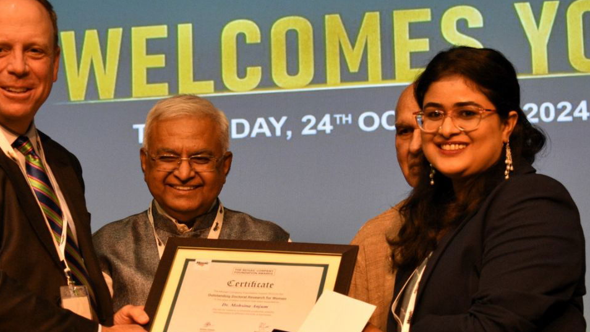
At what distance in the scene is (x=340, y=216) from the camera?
14.2 ft

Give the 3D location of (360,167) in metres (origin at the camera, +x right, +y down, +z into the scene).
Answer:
(0.29, 0.01, 4.35)

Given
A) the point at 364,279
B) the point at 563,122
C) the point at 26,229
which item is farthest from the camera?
the point at 563,122

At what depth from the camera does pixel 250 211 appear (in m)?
4.39

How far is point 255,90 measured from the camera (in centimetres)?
443

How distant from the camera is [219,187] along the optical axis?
10.5 ft

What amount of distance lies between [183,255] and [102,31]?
1.99 m

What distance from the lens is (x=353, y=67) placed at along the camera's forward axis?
4.39m

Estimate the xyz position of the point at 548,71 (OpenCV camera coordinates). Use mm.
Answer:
(1105, -412, 4271)

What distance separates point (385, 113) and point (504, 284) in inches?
81.7

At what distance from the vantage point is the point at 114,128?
4466 mm

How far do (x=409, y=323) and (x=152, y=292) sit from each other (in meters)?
0.74

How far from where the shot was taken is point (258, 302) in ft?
9.01

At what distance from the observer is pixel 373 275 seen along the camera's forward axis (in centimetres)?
307

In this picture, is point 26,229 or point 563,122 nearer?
point 26,229

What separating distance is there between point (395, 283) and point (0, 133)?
1182 mm

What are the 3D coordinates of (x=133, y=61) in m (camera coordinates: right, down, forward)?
(-0.75, -0.48, 4.50)

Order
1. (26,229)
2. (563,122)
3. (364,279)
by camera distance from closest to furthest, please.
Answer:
(26,229), (364,279), (563,122)

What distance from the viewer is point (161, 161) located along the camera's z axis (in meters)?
3.15

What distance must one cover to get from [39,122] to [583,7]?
8.27ft

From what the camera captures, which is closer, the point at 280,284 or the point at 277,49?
the point at 280,284

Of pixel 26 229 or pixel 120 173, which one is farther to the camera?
pixel 120 173

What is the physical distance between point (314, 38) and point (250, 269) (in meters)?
1.85
